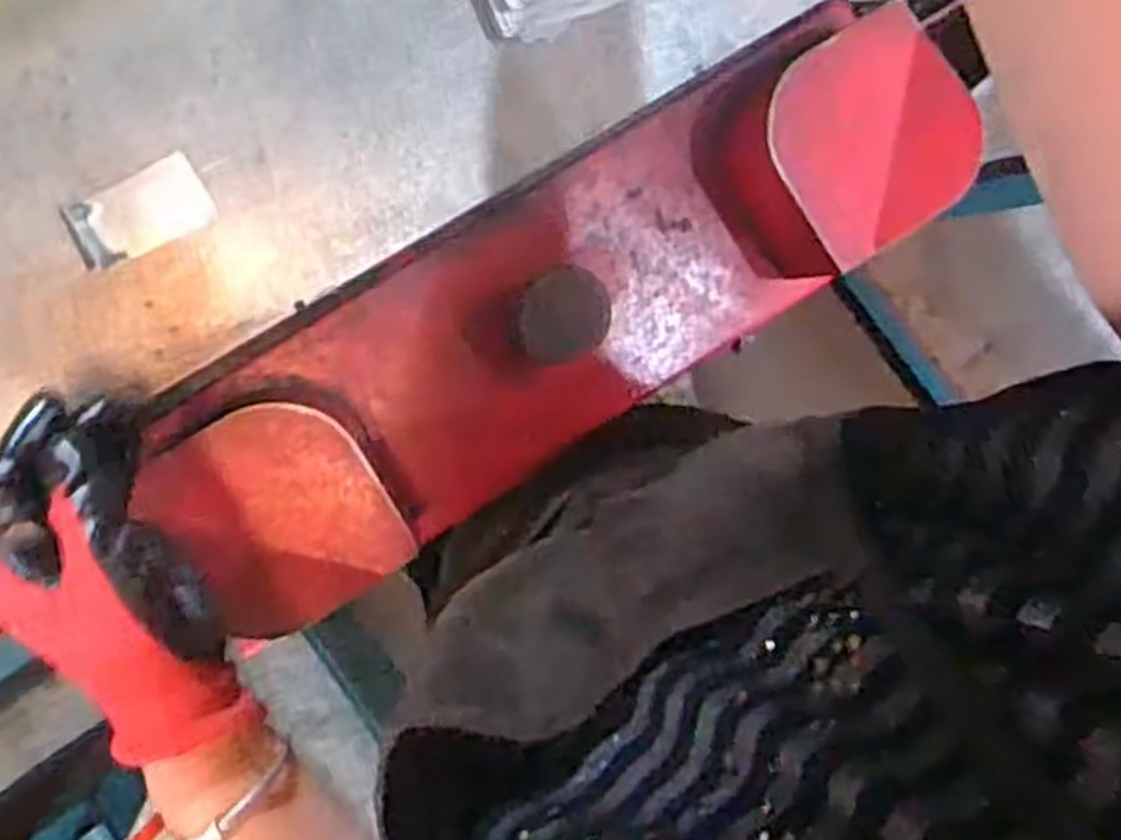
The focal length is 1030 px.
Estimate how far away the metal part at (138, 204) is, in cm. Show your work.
Edge pixels: (75, 247), (205, 183)
Physical span ≈ 7.2 cm
Span in the image = √((205 − 75)² + (247 − 183)²) = 145 px
Depth = focal length × physical span / span in the image = 1030 × 7.2 / 145 = 51.1 cm
